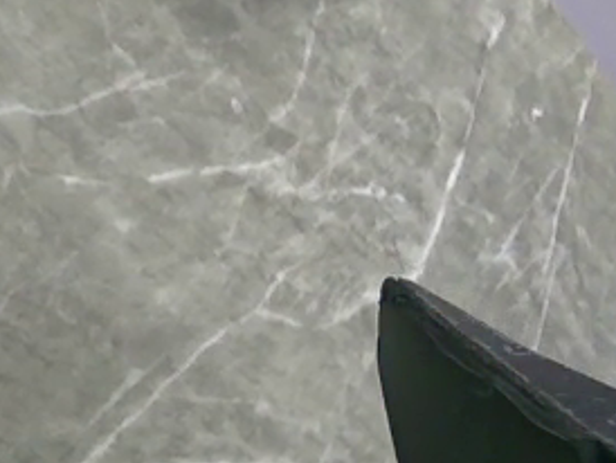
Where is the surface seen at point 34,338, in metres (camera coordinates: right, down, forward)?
(-0.110, 0.043, 0.345)

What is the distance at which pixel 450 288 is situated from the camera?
527 mm

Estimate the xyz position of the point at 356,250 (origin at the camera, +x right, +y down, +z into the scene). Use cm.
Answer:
(2.4, 1.0, 47.7)

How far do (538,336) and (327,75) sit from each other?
22.0 centimetres

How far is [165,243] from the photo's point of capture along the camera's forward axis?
1.295 feet

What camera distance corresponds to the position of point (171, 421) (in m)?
0.385

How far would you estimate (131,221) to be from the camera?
0.384m

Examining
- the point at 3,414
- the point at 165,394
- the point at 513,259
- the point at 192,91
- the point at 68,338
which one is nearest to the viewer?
the point at 3,414

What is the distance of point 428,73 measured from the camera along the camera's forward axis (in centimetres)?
53.9

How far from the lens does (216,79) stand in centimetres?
42.8

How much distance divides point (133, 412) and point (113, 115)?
0.427 ft

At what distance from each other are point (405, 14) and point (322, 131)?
10.8 cm

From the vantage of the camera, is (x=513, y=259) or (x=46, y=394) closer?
(x=46, y=394)

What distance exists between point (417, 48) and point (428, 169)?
73mm

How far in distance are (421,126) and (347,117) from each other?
6.0 cm

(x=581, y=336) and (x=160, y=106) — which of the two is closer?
(x=160, y=106)

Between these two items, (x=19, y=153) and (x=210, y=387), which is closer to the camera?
(x=19, y=153)

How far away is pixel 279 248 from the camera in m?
0.441

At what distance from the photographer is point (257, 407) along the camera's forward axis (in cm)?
41.9

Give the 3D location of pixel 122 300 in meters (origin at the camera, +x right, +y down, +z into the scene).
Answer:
(-0.080, 0.030, 0.376)

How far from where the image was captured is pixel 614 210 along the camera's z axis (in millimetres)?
657

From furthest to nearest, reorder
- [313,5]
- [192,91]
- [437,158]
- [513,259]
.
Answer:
[513,259]
[437,158]
[313,5]
[192,91]

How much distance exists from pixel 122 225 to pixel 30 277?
5.1cm
